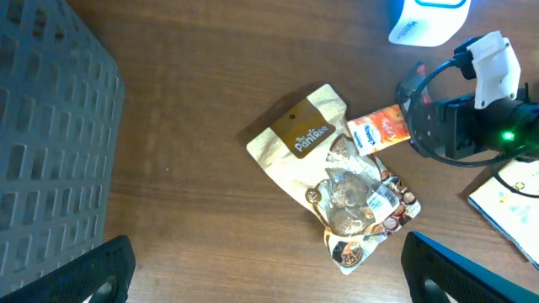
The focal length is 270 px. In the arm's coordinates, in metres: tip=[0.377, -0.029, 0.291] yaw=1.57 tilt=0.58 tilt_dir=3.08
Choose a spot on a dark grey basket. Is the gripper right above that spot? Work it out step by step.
Dark grey basket: pixel (62, 88)
Going straight down, the gripper lands at: (260, 201)
Gap right in the image ≈ -0.189 m
Gap up in the image ≈ 0.110 m
Image right, in the arm's axes = (cos(yaw), sin(yaw)) = (cos(1.57), sin(1.57)) = (0.001, 1.000)
Image up, in the arm's axes = (-sin(yaw), cos(yaw)) = (-1.000, 0.001)
Move = gap right · image right + gap up · image up = -0.189 · (0.001, 1.000) + 0.110 · (-1.000, 0.001) = (-0.110, -0.189) m
Goal = tip + move = (0.377, -0.029) + (-0.110, -0.189) = (0.267, -0.218) m
Length of the move = √((-0.110)² + (-0.189)²) = 0.219 m
Lined up (within 0.02 m)? 0.219 ≥ 0.02, so no
